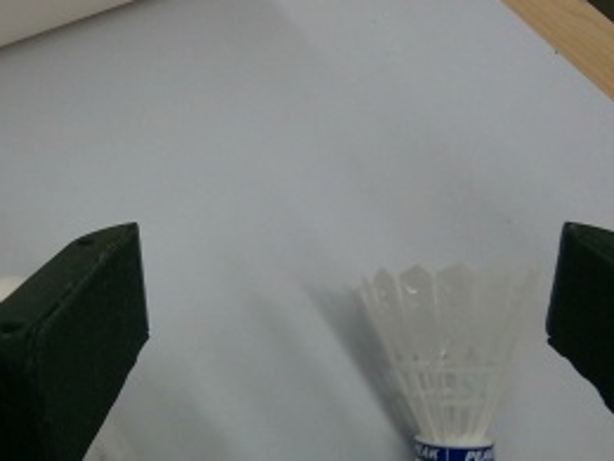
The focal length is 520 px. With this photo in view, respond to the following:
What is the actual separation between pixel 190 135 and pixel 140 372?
106mm

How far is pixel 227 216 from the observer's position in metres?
0.22

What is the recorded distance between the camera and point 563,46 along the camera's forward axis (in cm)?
33.6

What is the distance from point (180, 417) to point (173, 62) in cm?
16.6

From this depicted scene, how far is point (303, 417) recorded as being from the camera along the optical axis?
7.30 inches

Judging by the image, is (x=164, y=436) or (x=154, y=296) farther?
(x=154, y=296)

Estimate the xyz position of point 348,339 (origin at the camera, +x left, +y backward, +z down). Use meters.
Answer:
(-0.016, -0.201, 0.042)

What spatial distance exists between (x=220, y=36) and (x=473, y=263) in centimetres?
17.0

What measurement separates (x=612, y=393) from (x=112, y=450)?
15.1 centimetres

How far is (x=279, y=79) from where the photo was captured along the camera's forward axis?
0.26 meters

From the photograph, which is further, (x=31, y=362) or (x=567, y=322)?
(x=567, y=322)

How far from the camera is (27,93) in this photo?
229mm

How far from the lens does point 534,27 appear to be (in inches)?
13.28

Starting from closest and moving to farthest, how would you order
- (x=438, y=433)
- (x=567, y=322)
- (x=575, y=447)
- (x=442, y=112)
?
(x=567, y=322), (x=438, y=433), (x=575, y=447), (x=442, y=112)

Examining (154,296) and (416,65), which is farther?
(416,65)

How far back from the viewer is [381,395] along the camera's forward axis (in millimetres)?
194

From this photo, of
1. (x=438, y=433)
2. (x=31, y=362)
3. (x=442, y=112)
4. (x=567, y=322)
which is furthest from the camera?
(x=442, y=112)

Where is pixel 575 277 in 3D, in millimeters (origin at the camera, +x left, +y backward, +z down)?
(-48, -92, 8)

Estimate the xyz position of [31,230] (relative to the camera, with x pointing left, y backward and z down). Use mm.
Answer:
(108, -201, 0)

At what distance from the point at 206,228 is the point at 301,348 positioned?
0.06 metres

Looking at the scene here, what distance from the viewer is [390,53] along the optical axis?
279mm

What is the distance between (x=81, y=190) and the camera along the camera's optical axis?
0.21m

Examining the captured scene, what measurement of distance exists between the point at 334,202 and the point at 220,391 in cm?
9.4
